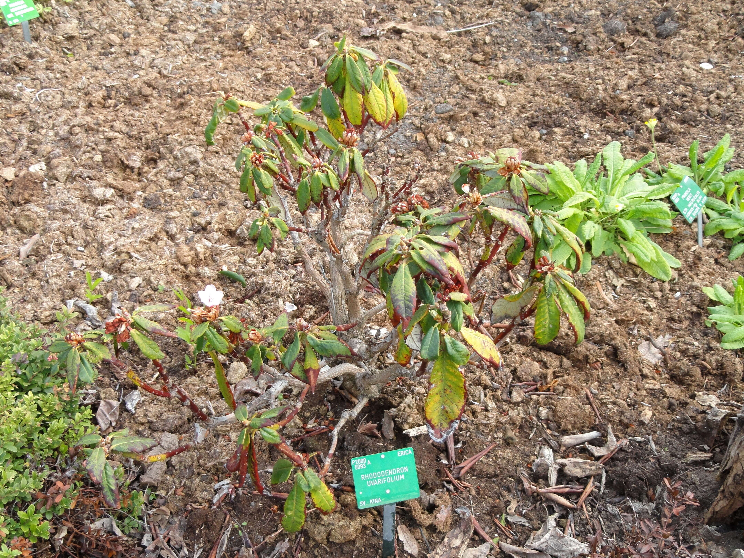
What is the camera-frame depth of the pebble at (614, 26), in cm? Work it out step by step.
Edge pixels: (602, 27), (626, 27)
Actual span across the line of sight ~ 19.8 cm
Apparent span = 626 - 602 = 24 px
Focal length ~ 510 px
Distance from the camera = focal length * actual span / apparent span = 510 * 19.8 / 24 = 420.8 cm
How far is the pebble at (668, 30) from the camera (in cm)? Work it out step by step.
Edge pixels: (656, 36), (678, 24)
Actual span across the line of sight ~ 20.4 cm
Apparent span = sqrt((678 - 656)**2 + (36 - 24)**2) = 25 px
Distance from the camera = focal length * actual span / apparent span = 510 * 20.4 / 25 = 416.2 cm
